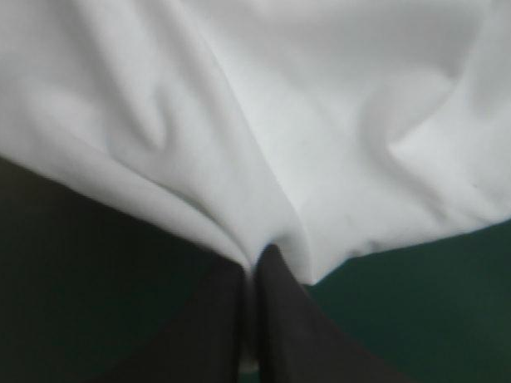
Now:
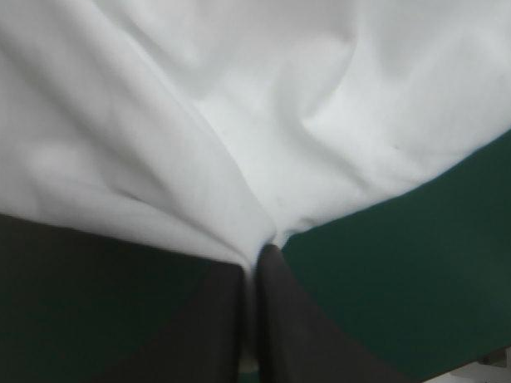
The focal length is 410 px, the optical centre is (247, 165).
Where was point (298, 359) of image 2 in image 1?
on the gripper
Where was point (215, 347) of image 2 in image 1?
on the gripper
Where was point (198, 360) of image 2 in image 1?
on the gripper
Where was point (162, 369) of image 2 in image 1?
on the gripper
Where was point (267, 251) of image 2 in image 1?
on the gripper
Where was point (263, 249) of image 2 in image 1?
on the gripper
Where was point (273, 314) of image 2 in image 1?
on the gripper
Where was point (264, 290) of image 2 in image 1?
on the gripper
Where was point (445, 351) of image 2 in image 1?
out of view
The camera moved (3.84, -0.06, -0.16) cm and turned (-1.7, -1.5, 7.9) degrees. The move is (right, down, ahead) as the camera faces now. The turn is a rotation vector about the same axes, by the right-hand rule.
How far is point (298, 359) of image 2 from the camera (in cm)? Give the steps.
Match in image 1: it moves with the camera, so can't triangulate
Depth ≈ 6.5 cm
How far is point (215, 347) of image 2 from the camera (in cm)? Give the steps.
Match in image 1: it moves with the camera, so can't triangulate
Depth ≈ 6.8 cm
